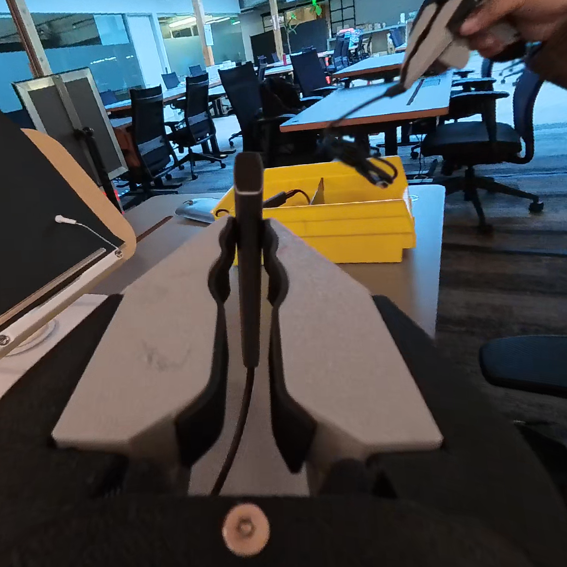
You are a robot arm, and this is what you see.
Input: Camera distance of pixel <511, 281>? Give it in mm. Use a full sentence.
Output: The estimated depth of pixel <511, 281> from the camera is 1795mm.
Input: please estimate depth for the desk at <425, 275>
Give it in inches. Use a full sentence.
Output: The range from the camera to the desk at <425, 275> is 21.6in.
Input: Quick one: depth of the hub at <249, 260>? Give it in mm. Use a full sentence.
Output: In this image, the depth of the hub at <249, 260> is roughly 137mm.
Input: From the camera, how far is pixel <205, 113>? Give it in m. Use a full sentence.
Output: From where the picture was taken, pixel <205, 113> is about 4.097m away.
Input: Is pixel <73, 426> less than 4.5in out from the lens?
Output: yes
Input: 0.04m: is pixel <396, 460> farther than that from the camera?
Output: yes
